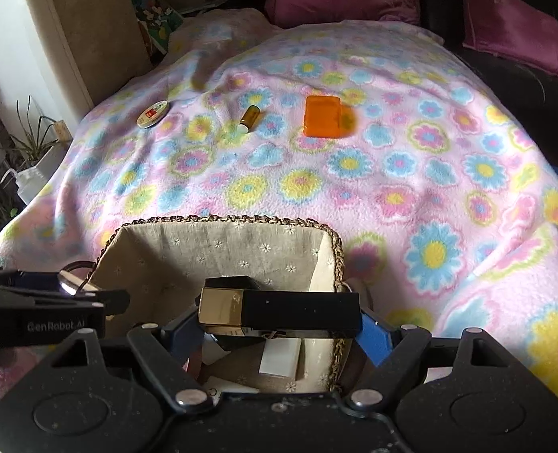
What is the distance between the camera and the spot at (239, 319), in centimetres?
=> Approximately 12.2 cm.
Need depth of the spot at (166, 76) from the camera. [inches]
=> I'd estimate 24.8 in.
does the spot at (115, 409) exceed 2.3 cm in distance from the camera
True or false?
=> True.
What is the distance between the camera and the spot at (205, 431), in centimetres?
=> It's roughly 4.5 cm from the lens.
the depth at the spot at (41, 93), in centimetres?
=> It's roughly 52.6 cm from the lens.
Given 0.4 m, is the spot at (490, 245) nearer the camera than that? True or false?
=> True.
